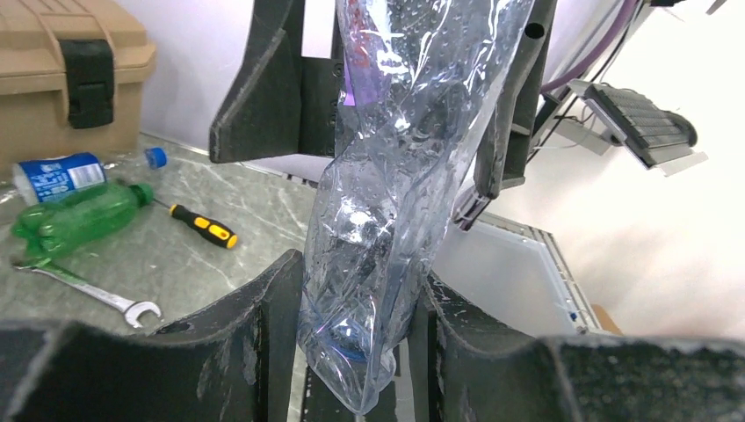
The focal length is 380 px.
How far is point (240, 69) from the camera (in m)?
0.146
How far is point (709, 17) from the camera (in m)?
0.721
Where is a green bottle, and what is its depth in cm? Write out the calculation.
Position in the image: (61, 224)
Endpoints: (76, 192), (92, 240)
Span in the image = sqrt((92 - 76)^2 + (240 - 192)^2) = 51 px
Actual span: about 5.9 cm
Depth = focal length * actual span / span in the image = 380 * 5.9 / 51 = 44.0 cm
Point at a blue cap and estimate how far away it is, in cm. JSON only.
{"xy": [156, 157], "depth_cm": 56.4}
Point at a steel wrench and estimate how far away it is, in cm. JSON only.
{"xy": [133, 308], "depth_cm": 42.6}
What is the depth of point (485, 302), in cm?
67.4
